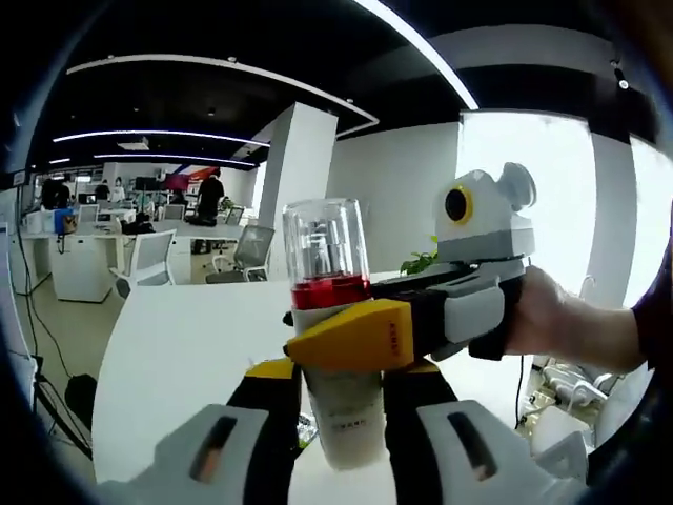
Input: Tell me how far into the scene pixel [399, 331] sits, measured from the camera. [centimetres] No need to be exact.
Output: 7 cm from the camera.
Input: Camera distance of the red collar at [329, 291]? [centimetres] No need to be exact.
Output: Looks like 9 cm.
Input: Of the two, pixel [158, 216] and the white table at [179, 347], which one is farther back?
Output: The farther one is pixel [158, 216].
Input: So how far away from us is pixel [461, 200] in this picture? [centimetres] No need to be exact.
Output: That's 14 cm.
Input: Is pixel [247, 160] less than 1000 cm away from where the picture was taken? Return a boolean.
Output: True
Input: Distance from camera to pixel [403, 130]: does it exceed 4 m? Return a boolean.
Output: False
